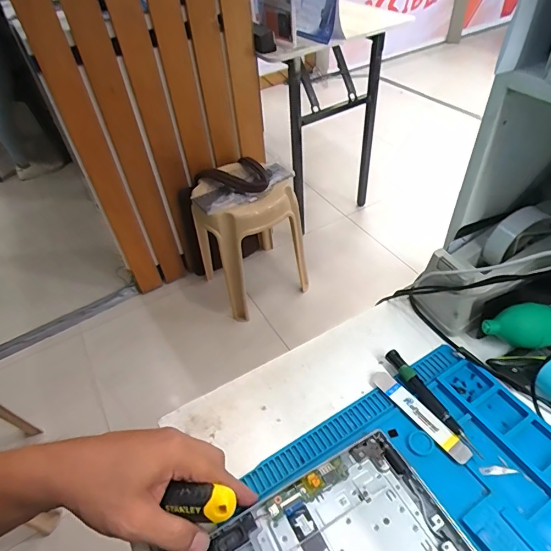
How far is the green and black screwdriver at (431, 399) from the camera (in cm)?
42.2
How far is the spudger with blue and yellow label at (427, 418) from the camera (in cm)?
41.8
